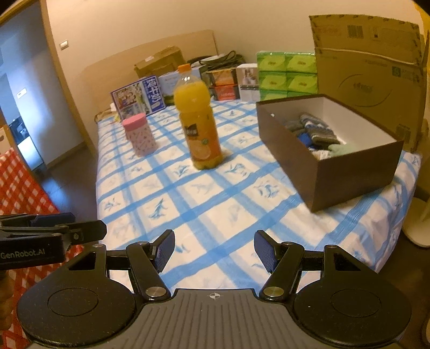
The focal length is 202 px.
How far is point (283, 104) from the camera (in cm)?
55.7
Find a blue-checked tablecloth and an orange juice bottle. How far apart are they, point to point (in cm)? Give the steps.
Blue-checked tablecloth: pixel (204, 203), depth ≈ 43.7 cm
Orange juice bottle: pixel (199, 120), depth ≈ 46.4 cm
Difference across the image ≈ 19.6 cm
Depth difference = 46.4 - 43.7 = 2.7 cm
Total distance = √(difference across the image² + depth difference²) = √(19.6² + 2.7²) = 19.8 cm
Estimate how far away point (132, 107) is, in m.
1.039
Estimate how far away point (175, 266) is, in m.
0.326
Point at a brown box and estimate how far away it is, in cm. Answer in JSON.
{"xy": [343, 172], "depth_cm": 29.6}
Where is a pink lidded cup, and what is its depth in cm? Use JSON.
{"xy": [139, 134], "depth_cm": 64.0}
